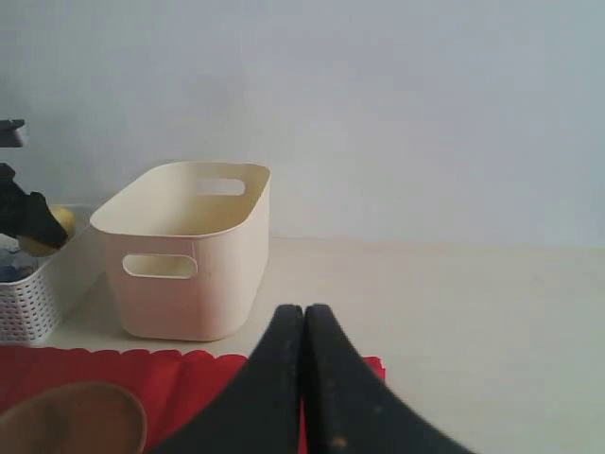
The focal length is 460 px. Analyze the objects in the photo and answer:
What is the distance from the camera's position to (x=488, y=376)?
1.580 ft

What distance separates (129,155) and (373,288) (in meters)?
0.433

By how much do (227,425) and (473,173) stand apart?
68.1 centimetres

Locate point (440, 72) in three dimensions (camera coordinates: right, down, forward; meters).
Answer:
(0.189, -0.184, 0.632)

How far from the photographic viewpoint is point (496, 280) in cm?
64.6

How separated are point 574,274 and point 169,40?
2.143 ft

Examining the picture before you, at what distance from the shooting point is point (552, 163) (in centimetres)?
66.9

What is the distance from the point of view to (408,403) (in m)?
0.451

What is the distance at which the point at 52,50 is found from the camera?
68.3 centimetres

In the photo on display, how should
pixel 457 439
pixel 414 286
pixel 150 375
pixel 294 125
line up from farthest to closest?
pixel 294 125 > pixel 414 286 > pixel 150 375 > pixel 457 439

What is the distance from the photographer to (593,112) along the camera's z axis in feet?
2.074

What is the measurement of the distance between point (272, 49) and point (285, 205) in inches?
9.40

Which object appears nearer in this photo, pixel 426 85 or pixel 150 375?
pixel 150 375

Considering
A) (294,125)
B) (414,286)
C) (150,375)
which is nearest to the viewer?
(150,375)

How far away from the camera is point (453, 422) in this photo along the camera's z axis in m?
0.430

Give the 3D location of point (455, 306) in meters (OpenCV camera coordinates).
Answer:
(0.195, 0.124, 0.591)

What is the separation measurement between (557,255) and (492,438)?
0.387m

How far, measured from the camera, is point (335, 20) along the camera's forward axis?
2.031ft

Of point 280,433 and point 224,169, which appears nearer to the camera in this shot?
point 280,433

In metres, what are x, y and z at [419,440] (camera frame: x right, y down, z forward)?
(0.016, 0.031, 0.063)

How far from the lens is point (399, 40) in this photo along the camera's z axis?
2.037 feet

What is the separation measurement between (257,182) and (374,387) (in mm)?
607
